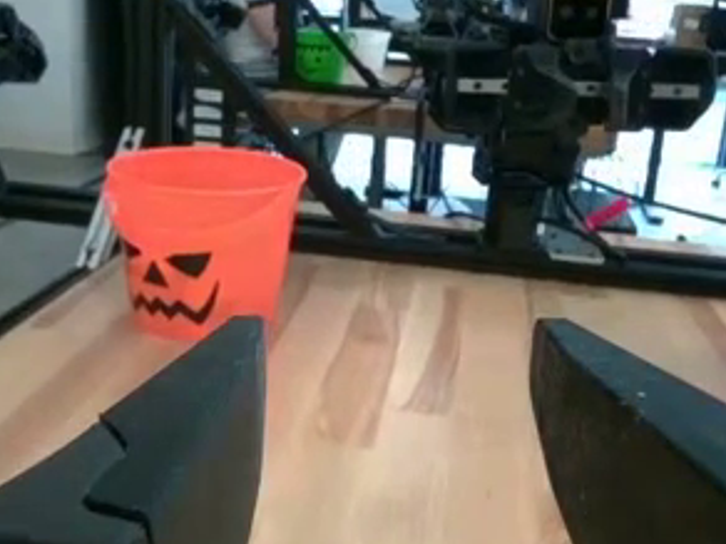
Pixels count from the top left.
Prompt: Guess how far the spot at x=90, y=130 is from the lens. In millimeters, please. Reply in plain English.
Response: From where the picture was taken, the spot at x=90, y=130 is about 4420 millimeters away.

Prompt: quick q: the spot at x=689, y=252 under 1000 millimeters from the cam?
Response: yes

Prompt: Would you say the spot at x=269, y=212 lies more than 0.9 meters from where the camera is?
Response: no

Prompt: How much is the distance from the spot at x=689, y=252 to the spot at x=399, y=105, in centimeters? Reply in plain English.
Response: The estimated distance from the spot at x=399, y=105 to the spot at x=689, y=252 is 113.0 centimeters.

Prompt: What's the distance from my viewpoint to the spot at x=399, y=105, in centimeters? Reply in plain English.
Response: The range from the camera to the spot at x=399, y=105 is 187.3 centimeters.

